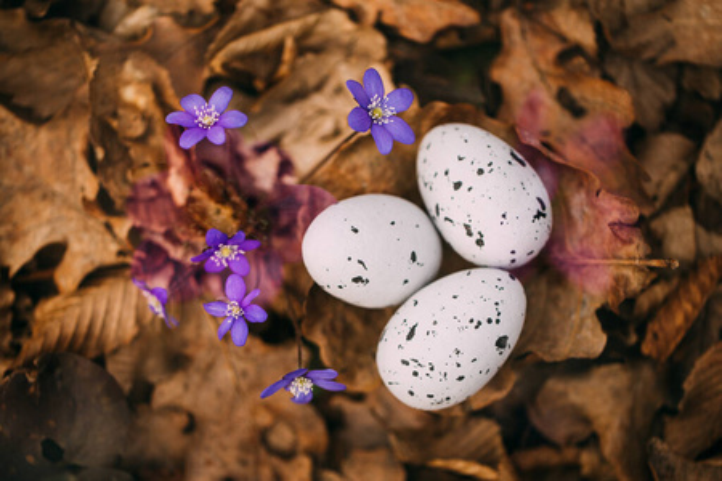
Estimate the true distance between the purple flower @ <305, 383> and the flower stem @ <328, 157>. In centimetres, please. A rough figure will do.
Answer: about 7 cm
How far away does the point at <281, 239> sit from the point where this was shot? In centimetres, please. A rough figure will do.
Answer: about 25 cm
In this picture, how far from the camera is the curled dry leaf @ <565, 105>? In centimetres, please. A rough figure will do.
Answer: about 25 cm
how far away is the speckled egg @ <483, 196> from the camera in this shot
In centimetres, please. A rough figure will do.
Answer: about 22 cm
